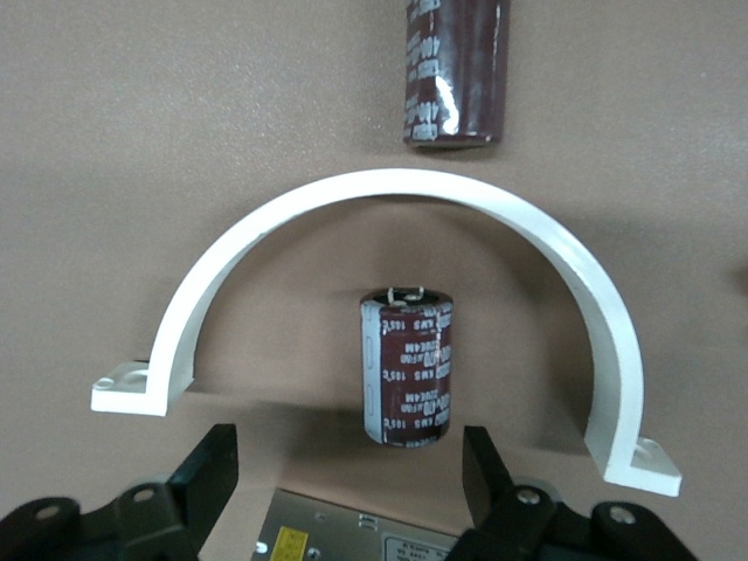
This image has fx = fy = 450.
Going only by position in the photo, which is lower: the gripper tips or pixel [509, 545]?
pixel [509, 545]

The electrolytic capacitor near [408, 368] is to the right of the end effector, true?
yes

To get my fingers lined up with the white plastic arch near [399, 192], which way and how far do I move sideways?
right by 17 mm

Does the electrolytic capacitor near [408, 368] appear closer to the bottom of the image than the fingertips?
no

